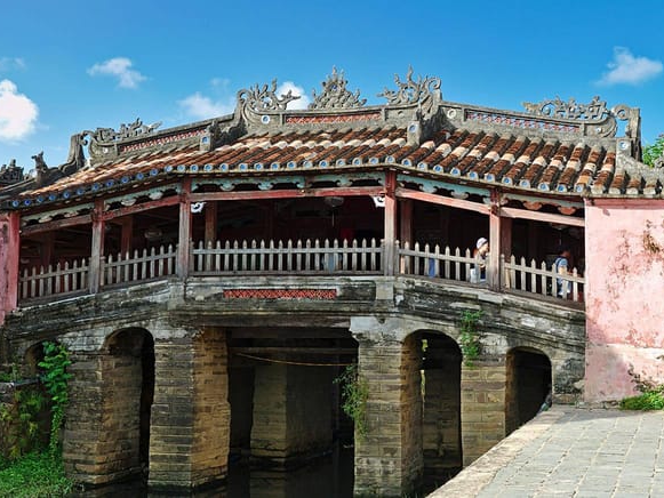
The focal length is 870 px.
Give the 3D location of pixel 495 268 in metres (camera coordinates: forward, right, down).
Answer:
(13.45, 2.53, 0.31)

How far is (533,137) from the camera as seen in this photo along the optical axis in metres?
15.9

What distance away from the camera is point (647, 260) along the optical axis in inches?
493

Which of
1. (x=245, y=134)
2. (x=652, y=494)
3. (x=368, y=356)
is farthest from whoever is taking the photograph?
(x=245, y=134)

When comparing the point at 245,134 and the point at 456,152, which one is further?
the point at 245,134

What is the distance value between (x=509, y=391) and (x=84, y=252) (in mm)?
10938

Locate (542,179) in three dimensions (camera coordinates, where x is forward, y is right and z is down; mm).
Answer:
(13126, 3185, -1048)

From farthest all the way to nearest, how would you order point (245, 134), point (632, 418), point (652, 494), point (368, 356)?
point (245, 134) → point (368, 356) → point (632, 418) → point (652, 494)

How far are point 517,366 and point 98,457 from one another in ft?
24.2

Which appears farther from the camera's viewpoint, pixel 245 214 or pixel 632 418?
pixel 245 214

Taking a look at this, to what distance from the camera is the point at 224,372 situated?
50.9ft

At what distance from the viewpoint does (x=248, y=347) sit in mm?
16504

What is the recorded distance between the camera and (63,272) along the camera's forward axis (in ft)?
52.9

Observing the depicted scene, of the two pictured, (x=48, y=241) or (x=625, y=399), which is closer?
(x=625, y=399)

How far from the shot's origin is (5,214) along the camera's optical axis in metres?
16.5

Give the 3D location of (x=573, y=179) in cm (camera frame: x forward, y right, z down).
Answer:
(1322, 368, -106)

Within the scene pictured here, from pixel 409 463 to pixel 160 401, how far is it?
4.29 metres

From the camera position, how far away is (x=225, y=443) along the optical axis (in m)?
15.5

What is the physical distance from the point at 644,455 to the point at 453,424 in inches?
351

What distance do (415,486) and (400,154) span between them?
5329 mm

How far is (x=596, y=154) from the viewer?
48.7 ft

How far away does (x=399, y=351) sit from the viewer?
1367 centimetres

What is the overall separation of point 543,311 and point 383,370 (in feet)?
8.71
